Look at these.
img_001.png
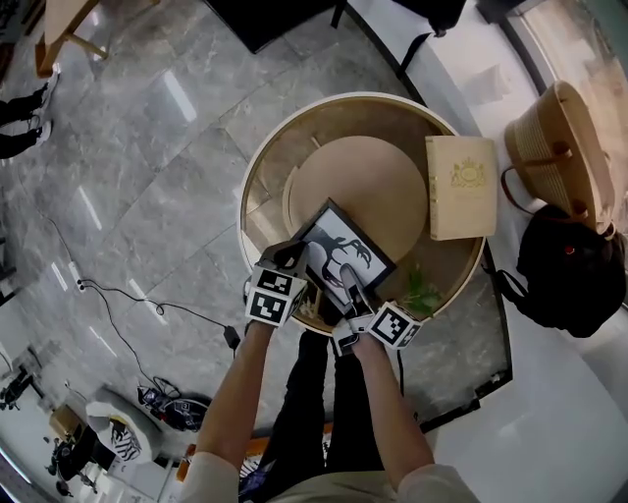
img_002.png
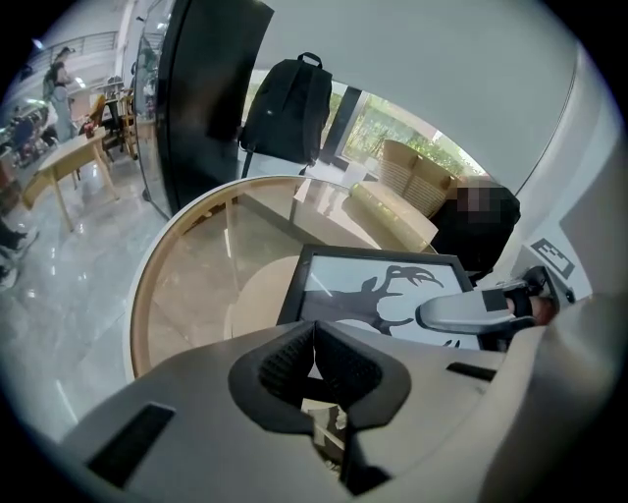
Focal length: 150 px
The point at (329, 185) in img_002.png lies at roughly 38.7 cm from the camera.
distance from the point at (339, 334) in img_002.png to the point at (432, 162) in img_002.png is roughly 65.7 cm
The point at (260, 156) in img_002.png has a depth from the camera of 62.2 cm.
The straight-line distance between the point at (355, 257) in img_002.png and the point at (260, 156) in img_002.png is 71.0 cm.
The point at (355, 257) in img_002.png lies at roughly 15.6 cm from the camera.
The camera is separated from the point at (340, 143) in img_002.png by 70.5 cm.
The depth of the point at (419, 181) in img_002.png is 46.3 cm.
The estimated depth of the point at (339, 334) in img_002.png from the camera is 8.2 cm.
